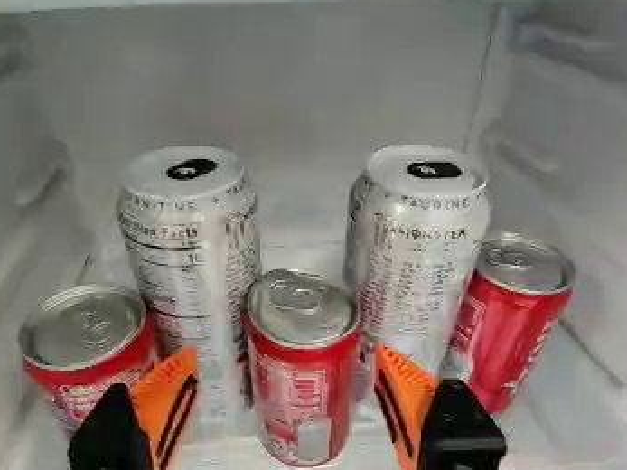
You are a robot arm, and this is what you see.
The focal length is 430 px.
Input: Depth estimate for the silver lid at (302, 308), please. I need it in cm. Round it.
Output: 20 centimeters or so.
Input: For my lab report, what is the width of the silver lid at (302, 308)? I need it in cm. Round it.
Output: I'd estimate 5 centimeters.
